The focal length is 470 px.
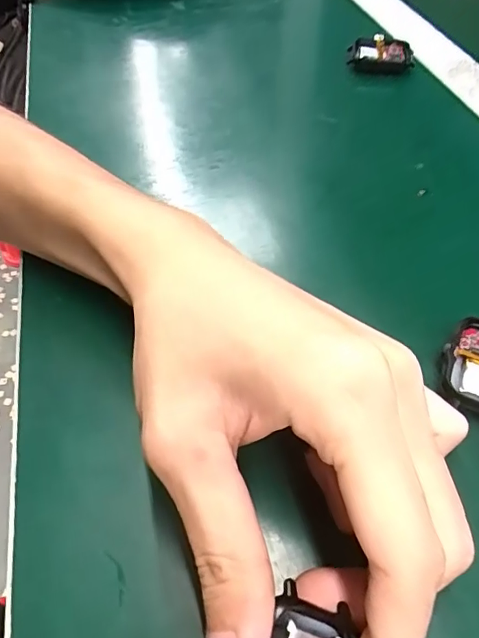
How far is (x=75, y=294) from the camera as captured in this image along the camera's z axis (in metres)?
0.221

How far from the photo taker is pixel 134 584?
155mm

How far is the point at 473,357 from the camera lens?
19.6 cm

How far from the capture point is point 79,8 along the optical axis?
450 mm

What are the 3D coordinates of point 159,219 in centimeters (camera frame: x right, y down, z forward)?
(-3.1, -3.8, 18.4)

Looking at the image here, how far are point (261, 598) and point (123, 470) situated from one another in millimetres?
78

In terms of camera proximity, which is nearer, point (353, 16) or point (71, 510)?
point (71, 510)

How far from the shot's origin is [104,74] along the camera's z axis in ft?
1.192

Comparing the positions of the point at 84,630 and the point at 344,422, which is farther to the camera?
the point at 84,630

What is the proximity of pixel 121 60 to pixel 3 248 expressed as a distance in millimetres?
1029

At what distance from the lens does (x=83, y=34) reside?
401 mm

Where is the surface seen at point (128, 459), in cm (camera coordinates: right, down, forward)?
(-4.2, 5.3, 18.0)

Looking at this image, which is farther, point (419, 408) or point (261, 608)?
point (419, 408)

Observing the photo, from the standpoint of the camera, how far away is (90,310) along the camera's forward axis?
218 millimetres

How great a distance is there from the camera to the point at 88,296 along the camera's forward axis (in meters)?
0.221

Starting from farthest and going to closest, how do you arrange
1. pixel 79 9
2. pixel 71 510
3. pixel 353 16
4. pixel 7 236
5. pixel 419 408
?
pixel 353 16
pixel 79 9
pixel 7 236
pixel 71 510
pixel 419 408

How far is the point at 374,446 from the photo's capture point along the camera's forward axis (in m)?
0.115

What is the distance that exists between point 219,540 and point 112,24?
43.5cm

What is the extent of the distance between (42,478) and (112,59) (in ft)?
1.071

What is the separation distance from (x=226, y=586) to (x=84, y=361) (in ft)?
0.384

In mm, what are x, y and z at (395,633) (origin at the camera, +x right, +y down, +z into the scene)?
(39, 78, 117)

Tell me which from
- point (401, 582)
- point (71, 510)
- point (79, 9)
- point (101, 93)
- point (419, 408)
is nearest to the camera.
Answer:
point (401, 582)
